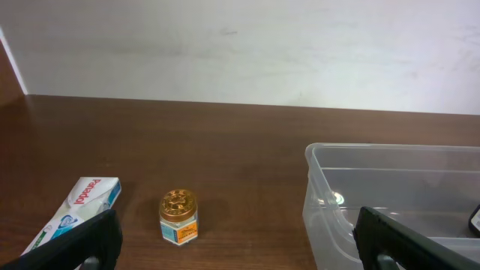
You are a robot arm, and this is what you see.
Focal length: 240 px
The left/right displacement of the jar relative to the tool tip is 64 mm to the left.
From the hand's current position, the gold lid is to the left.
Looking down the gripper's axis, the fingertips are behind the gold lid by 134 mm.
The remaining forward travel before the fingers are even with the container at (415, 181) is 181 mm.
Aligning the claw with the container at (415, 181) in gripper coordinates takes 223 mm to the right and 115 mm down.
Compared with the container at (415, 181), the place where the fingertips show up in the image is lower.
